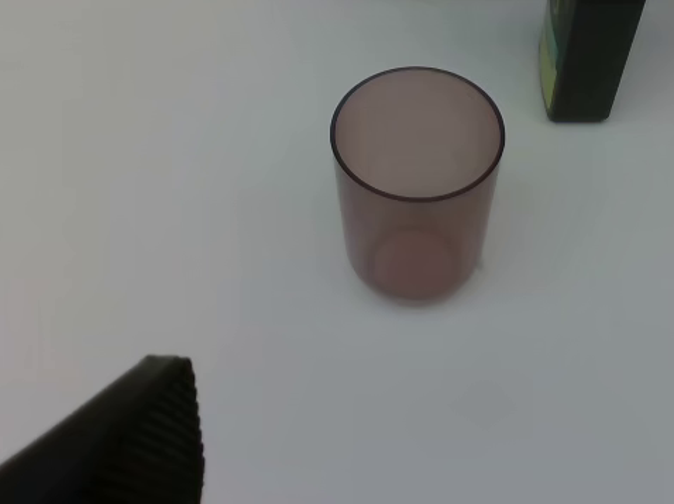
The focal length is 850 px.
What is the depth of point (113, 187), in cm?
43.7
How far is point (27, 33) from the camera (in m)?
0.503
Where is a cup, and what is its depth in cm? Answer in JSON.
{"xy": [416, 182], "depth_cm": 41.1}
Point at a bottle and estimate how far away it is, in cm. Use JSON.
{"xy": [597, 26], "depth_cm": 40.6}
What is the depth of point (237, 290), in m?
0.404
